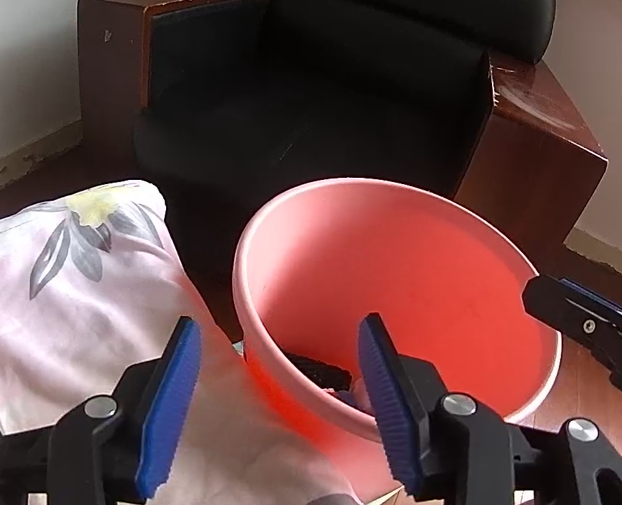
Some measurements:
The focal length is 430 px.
Estimate how far from the lens point (x=270, y=277) is. About 319mm.
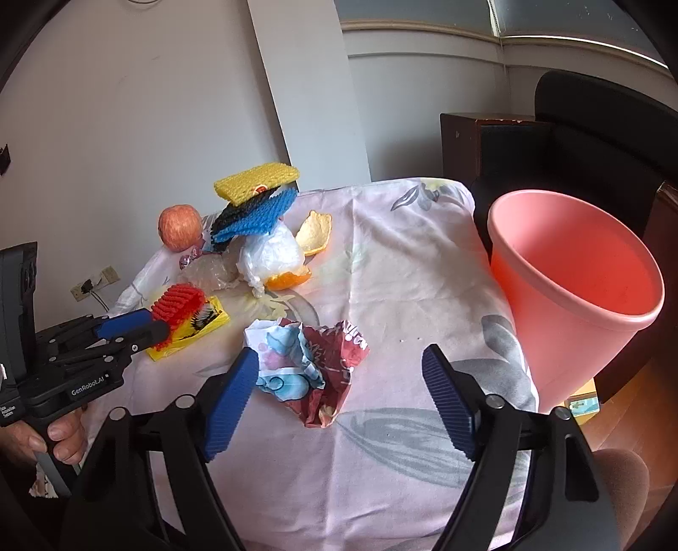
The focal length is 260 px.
Estimate how far from the lens point (x=497, y=106) is. About 1030mm.
